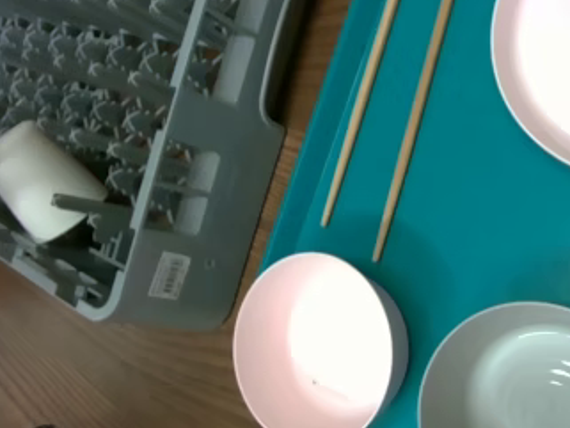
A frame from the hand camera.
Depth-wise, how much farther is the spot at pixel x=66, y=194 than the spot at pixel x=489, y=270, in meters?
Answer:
0.150
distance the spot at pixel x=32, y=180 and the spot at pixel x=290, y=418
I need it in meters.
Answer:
0.281
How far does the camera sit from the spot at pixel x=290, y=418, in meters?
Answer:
0.371
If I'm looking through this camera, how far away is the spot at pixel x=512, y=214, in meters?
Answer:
0.333
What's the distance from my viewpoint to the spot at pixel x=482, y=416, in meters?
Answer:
0.317
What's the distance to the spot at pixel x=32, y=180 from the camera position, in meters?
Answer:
0.482
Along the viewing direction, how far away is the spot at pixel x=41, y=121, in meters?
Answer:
0.602
